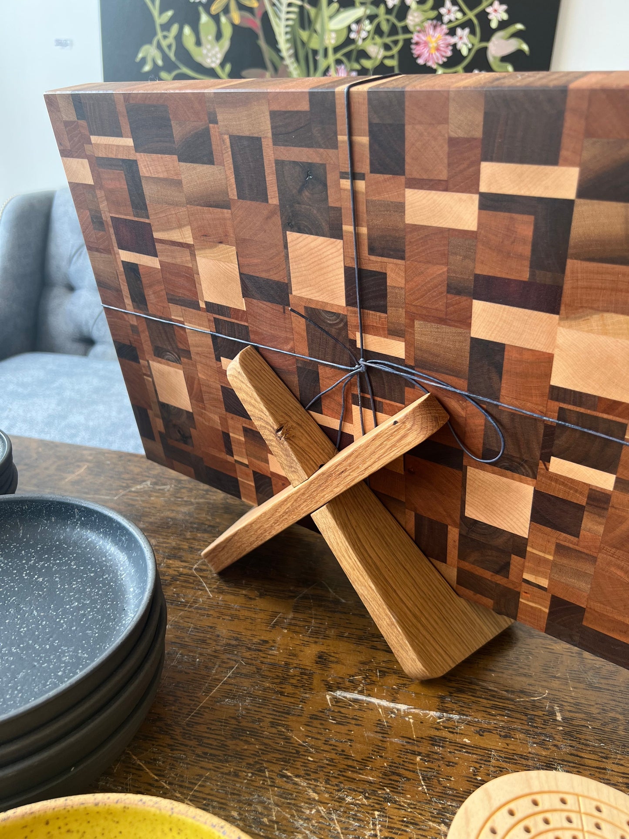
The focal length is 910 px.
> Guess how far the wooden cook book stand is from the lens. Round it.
53 cm
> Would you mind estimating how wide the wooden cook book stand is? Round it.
22 cm
